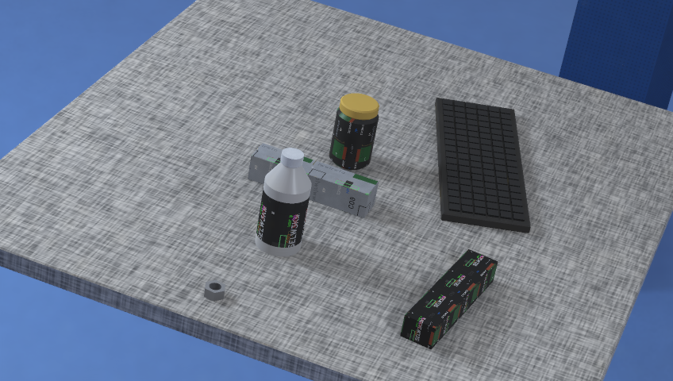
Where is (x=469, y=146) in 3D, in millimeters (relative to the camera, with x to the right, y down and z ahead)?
(206, -68, 2555)

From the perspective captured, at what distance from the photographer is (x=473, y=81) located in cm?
278.6

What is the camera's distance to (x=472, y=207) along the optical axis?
240.0 cm

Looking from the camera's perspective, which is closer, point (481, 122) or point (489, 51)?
point (481, 122)

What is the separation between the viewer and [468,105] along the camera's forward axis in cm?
267.2

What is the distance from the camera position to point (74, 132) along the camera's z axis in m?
2.435

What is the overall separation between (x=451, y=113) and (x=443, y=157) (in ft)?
0.470

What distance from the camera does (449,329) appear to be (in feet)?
7.077

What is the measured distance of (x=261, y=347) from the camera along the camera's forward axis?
2.074m

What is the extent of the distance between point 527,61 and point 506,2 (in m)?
0.400

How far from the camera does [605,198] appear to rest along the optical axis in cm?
251.8

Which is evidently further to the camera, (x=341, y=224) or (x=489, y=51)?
(x=489, y=51)

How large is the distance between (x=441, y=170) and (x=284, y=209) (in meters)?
0.366

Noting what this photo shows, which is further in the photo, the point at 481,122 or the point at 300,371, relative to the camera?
the point at 481,122

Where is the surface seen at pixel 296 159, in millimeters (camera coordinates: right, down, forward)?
(-53, -41, 2184)

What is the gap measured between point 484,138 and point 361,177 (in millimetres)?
294

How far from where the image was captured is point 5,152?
396.5 centimetres

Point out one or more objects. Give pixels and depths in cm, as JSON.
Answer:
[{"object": "keyboard", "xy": [480, 166], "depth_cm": 250.7}, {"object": "bottle", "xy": [284, 205], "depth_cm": 220.0}]
